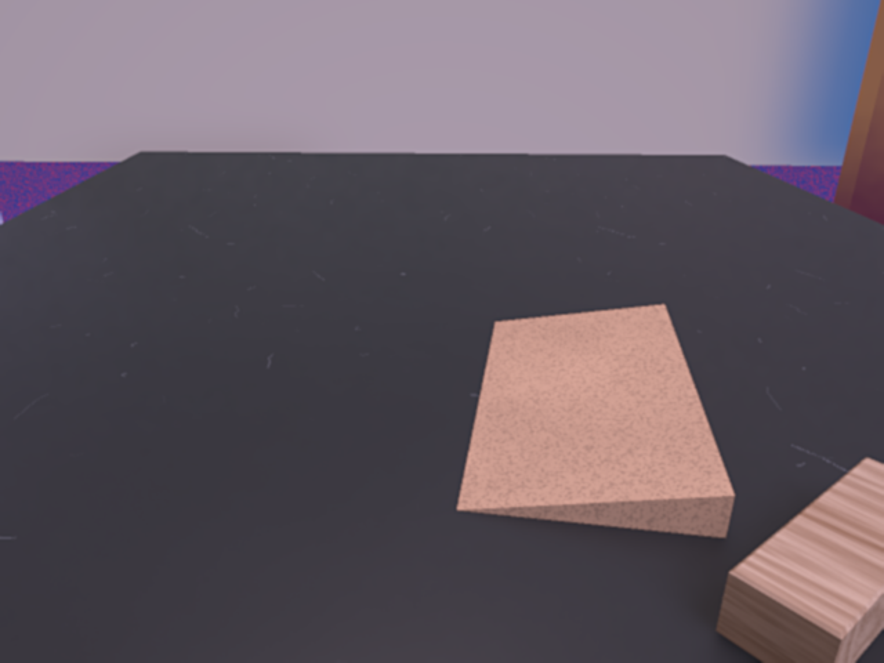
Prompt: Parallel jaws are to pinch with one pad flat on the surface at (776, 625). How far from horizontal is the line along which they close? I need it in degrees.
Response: 0

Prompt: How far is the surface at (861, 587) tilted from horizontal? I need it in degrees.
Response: 0

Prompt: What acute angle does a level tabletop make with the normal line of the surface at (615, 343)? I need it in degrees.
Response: 79

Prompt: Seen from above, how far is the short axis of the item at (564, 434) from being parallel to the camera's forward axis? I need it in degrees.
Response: 82

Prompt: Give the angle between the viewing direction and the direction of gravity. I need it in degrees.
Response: 66

